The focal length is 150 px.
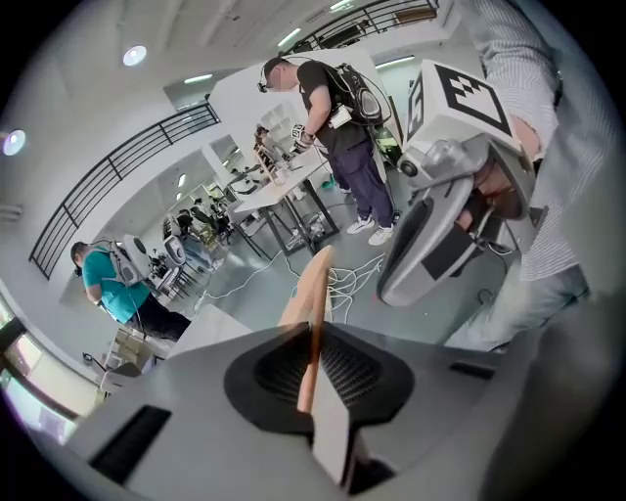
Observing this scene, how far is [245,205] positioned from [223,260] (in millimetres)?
2012

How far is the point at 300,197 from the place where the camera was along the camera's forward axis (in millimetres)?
3072

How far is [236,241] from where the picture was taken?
3.15 m

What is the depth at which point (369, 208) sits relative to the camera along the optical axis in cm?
143.7

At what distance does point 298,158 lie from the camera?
298.6 cm

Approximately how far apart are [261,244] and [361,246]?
5.448 ft

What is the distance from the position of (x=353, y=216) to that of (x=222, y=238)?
3.56 m

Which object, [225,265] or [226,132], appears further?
[226,132]

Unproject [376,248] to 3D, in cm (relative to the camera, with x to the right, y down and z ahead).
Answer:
(60.0, -1.5, 130.3)

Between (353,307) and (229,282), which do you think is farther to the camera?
(229,282)

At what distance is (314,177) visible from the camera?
3062 mm

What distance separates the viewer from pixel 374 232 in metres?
1.45

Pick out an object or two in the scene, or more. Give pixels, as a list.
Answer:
- hanger [311,285]

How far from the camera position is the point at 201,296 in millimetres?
2149

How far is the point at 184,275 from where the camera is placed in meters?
2.82

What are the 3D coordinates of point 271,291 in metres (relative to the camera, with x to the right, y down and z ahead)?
(-0.426, 0.444, 1.515)

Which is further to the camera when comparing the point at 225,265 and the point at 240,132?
the point at 240,132

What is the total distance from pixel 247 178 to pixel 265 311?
3447mm
